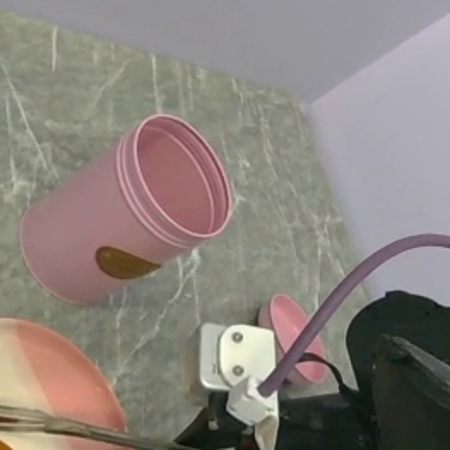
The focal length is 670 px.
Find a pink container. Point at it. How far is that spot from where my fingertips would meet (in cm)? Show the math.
Where the fingertips would meet: at (179, 347), depth ≈ 14.9 cm
Pink container: at (149, 199), depth ≈ 48.3 cm
Forward = object depth - fingertip depth = 48.3 - 14.9 = 33.4 cm
Right of the fingertips ≈ -3.5 cm
Down from the fingertips ≈ -6.7 cm
Straight-line distance = √(forward² + right² + down²) = √(33.4² + (-3.5)² + (-6.7)²) = 34.2 cm
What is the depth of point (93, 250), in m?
0.533
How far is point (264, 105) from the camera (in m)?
0.996
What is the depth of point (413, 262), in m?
1.021
